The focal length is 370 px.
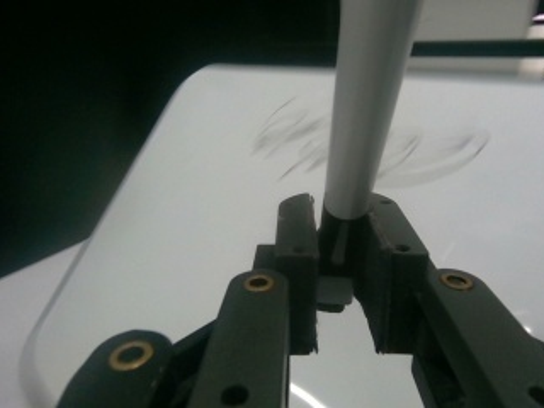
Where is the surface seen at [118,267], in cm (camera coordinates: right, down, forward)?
(-11.6, 4.8, 29.0)

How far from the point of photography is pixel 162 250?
270 mm

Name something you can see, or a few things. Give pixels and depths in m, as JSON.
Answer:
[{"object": "grey marker", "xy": [364, 102], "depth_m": 0.065}]

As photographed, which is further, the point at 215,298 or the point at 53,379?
the point at 53,379

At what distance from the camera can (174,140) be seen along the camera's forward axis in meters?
0.324

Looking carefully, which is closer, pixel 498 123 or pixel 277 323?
pixel 277 323

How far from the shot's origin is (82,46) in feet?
1.977

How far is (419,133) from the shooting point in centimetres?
19.4

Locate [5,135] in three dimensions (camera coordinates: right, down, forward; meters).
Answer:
(-0.354, -0.092, 0.522)

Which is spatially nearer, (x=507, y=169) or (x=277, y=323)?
(x=277, y=323)

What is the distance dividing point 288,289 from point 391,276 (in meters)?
0.021

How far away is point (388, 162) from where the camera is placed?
19.8 centimetres

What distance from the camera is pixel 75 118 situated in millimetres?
606

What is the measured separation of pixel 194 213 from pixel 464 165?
7.01 inches

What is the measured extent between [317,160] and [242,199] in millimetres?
57

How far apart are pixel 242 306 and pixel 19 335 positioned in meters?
0.423

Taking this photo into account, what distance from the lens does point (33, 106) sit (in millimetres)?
548

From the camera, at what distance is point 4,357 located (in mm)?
366
